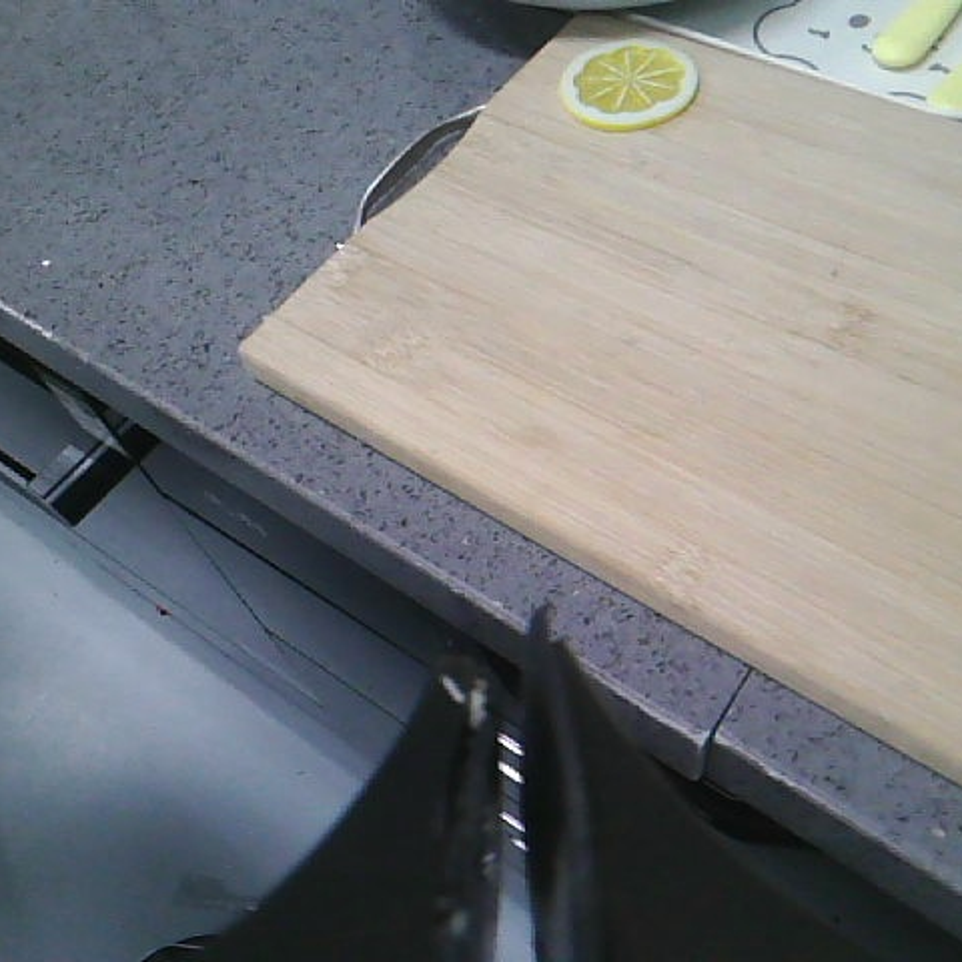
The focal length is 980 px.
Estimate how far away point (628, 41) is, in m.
0.44
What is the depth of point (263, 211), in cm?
43.5
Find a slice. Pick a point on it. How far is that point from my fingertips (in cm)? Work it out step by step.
Where the fingertips would meet: pixel (512, 728), depth ≈ 11.7 cm
Slice: pixel (624, 85), depth ≈ 42.3 cm
Forward = object depth − fingertip depth = 42.3 − 11.7 = 30.6 cm
Right of the fingertips ≈ 5.6 cm
Down from the fingertips ≈ -19.1 cm
Distance = √(forward² + right² + down²) = √(30.6² + 5.6² + (-19.1)²) = 36.5 cm
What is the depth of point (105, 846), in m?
1.15
